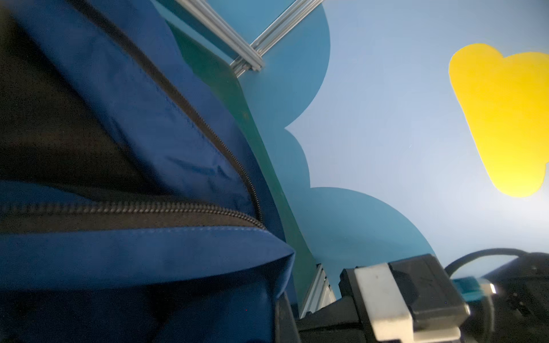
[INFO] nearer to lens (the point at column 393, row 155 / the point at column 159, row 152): The point at column 159, row 152.
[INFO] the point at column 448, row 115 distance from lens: 48.5 cm.
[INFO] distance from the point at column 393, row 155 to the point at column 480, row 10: 33.5 cm.
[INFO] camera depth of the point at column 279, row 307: 7.9 cm.
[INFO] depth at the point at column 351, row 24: 54.2 cm.
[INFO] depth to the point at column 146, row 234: 7.3 cm.
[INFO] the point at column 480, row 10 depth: 43.8 cm.
